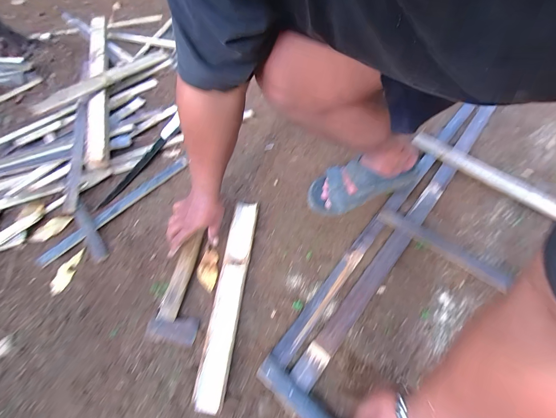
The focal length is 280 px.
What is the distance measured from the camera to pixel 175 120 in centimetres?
86.0

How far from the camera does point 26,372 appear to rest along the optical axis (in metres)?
0.512

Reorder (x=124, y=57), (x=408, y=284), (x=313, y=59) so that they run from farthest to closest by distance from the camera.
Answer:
(x=124, y=57) → (x=408, y=284) → (x=313, y=59)

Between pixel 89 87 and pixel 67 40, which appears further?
pixel 67 40

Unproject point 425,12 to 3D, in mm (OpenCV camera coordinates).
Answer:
(88, -117, 165)

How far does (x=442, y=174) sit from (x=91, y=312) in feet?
2.849

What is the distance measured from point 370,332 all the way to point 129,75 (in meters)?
1.068

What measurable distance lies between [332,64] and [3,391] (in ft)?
2.569

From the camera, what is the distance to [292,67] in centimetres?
34.3

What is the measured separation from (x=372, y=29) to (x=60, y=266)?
0.749 metres

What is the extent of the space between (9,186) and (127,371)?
1.961ft

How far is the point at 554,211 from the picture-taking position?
2.002 feet

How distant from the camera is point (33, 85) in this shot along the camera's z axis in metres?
0.894

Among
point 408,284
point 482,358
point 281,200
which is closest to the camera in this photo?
point 482,358

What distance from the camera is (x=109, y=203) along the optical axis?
0.728 metres

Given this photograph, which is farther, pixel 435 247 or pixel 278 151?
pixel 278 151

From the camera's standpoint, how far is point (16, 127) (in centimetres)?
81.6

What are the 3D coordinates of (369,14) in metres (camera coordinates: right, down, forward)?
(0.068, -0.144, 0.205)

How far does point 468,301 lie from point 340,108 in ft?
1.464

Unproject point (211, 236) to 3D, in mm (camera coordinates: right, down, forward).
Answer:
(-146, 60, 604)

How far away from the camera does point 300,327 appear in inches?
20.33

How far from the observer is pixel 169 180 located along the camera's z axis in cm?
76.7

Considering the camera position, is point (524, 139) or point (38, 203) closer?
point (38, 203)
